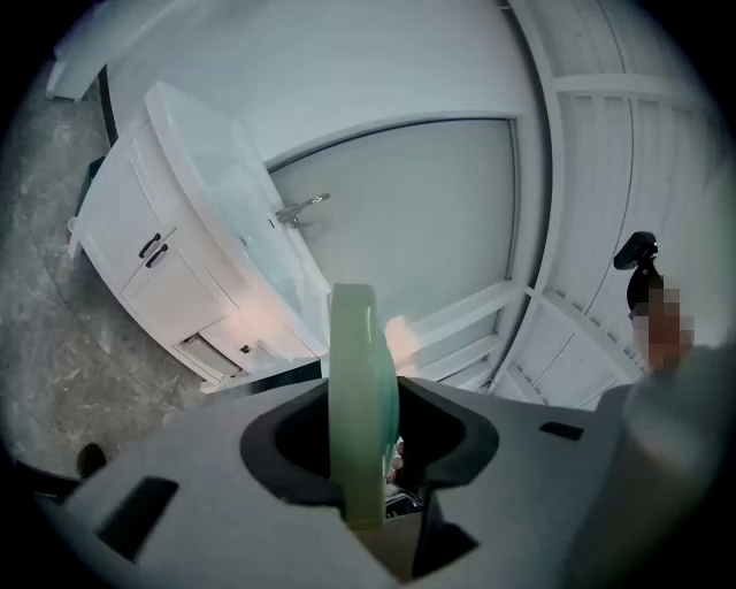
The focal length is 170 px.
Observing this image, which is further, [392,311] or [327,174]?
[392,311]

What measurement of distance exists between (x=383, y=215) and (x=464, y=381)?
2995 millimetres

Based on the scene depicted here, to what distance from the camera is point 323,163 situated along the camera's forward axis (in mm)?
775

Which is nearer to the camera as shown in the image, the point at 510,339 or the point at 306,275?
the point at 306,275

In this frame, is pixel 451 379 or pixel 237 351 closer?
pixel 237 351

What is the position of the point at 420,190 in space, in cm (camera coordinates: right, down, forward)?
(32.2, -64.5, 97.4)

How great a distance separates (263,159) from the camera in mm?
585

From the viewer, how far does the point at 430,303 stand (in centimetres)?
154.0

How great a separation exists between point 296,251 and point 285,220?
155 millimetres

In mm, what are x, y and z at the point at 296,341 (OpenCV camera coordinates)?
(-256, 169, 574)

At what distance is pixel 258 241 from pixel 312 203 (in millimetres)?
290

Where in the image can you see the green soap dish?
(359, 356)

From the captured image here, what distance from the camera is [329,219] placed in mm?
944

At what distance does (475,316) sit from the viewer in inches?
63.57

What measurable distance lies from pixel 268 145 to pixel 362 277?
0.935 metres

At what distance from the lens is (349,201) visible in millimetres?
920

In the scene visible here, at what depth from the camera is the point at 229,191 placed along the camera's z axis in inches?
20.39

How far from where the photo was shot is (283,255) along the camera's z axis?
749 millimetres
